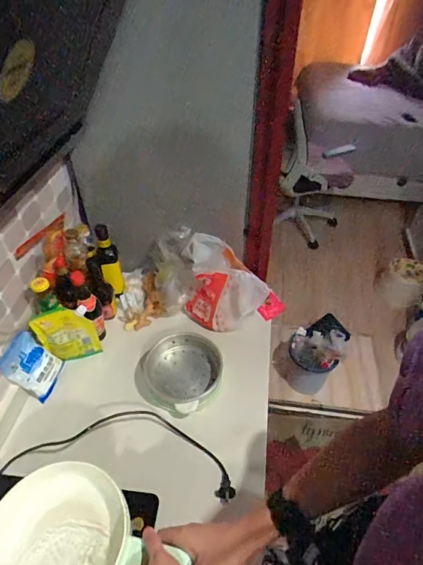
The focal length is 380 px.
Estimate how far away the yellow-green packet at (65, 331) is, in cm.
93.6
